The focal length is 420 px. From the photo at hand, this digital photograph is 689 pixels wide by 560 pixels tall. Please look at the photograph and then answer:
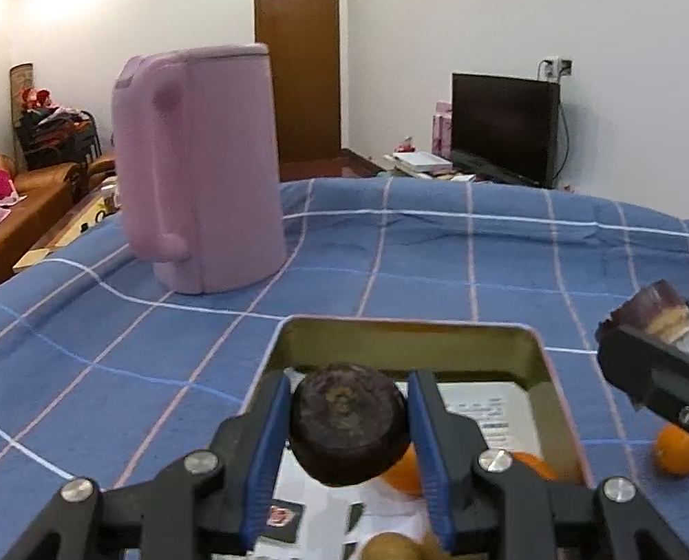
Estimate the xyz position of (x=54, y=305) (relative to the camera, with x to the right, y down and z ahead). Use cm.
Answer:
(-25.0, 2.3, 30.0)

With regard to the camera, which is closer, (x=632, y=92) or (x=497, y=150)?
(x=632, y=92)

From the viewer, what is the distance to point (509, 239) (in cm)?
40.1

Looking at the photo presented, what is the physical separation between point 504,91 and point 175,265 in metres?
1.734

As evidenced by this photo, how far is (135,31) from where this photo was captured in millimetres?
3203

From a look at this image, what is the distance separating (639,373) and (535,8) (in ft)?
6.566

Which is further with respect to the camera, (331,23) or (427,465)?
(331,23)

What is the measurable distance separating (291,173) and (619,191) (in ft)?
9.966

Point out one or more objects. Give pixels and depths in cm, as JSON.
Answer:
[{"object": "pink kettle", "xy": [205, 170], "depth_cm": 32.2}, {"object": "open tin", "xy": [538, 362], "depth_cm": 20.9}, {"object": "round dark fruit", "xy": [346, 432], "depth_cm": 11.1}]

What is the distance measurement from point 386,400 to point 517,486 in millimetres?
52

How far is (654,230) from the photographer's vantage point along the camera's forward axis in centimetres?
36.9

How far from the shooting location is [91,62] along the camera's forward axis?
3176mm

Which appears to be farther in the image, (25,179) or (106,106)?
(106,106)

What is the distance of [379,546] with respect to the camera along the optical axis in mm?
138

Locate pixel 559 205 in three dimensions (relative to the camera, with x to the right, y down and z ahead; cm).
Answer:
(23.1, -8.0, 40.5)

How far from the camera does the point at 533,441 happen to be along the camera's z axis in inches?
7.94

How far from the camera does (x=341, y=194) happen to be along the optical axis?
460 mm

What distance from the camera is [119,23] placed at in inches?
122.32
